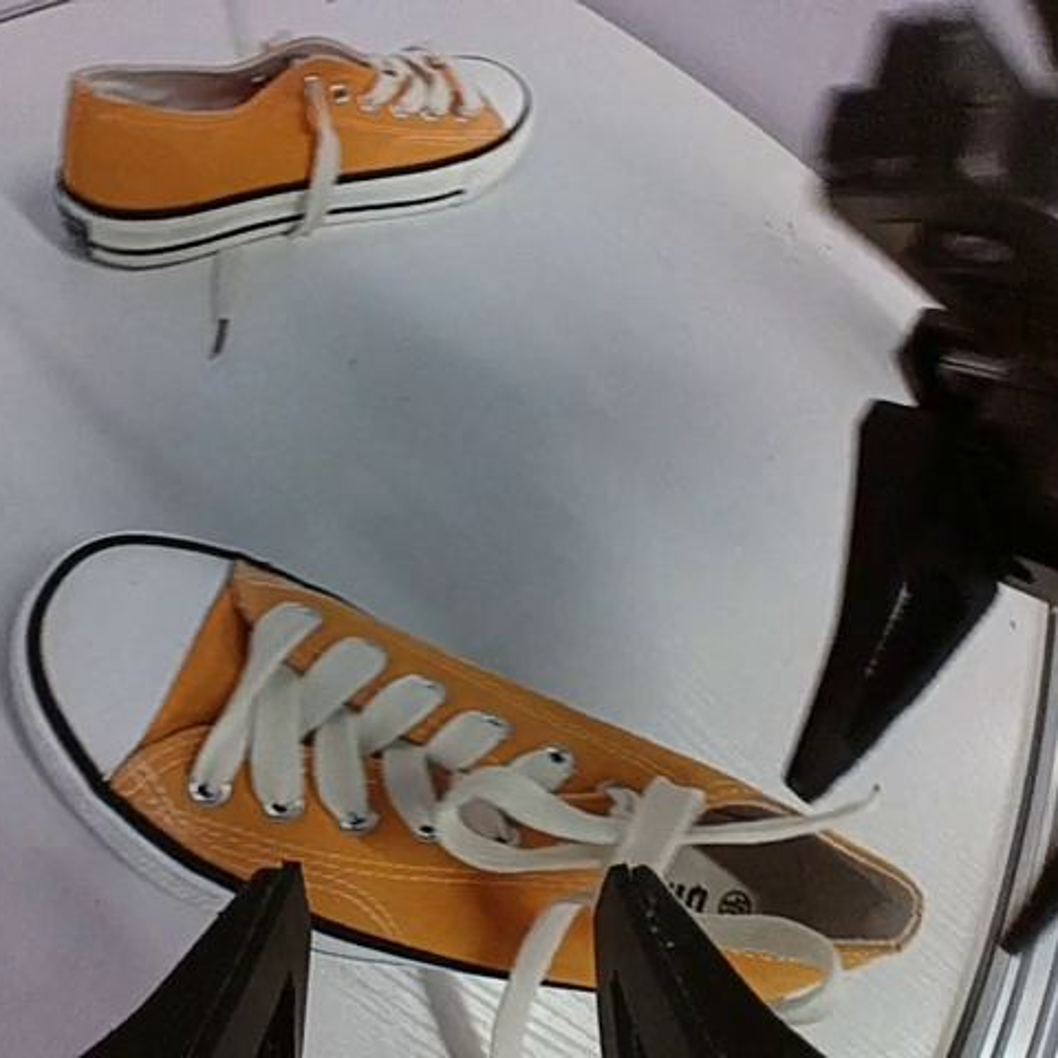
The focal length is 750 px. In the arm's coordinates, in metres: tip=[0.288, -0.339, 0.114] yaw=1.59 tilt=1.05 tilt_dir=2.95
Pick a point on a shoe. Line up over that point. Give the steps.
Shoe: at (195, 682)
Where the gripper would land: (349, 911)
Error right in the picture ≈ -0.041 m
Error up in the picture ≈ 0.047 m
Picture right, in the arm's axes = (cos(yaw), sin(yaw)) = (cos(1.59), sin(1.59)) = (-0.019, 1.000)
Picture up, in the arm's axes = (-sin(yaw), cos(yaw)) = (-1.000, -0.019)
Move = error right * picture right + error up * picture up = -0.041 * (-0.019, 1.000) + 0.047 * (-1.000, -0.019) = (-0.046, -0.042) m
Goal = tip + move = (0.288, -0.339) + (-0.046, -0.042) = (0.242, -0.381) m
Distance to move = sqrt((-0.046)^2 + (-0.042)^2) = 0.062 m
Lined up before the move (within 0.02 m)? 0.062 >= 0.02, so no
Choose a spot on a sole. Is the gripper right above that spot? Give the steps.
Sole: at (111, 241)
Where the gripper would land: (349, 911)
Error right in the picture ≈ -0.108 m
Error up in the picture ≈ 0.212 m
Picture right, in the arm's axes = (cos(yaw), sin(yaw)) = (cos(1.59), sin(1.59)) = (-0.019, 1.000)
Picture up, in the arm's axes = (-sin(yaw), cos(yaw)) = (-1.000, -0.019)
Move = error right * picture right + error up * picture up = -0.108 * (-0.019, 1.000) + 0.212 * (-1.000, -0.019) = (-0.210, -0.112) m
Goal = tip + move = (0.288, -0.339) + (-0.210, -0.112) = (0.078, -0.451) m
Distance to move = sqrt((-0.210)^2 + (-0.112)^2) = 0.238 m
Lined up (within 0.02 m)? 0.238 >= 0.02, so no
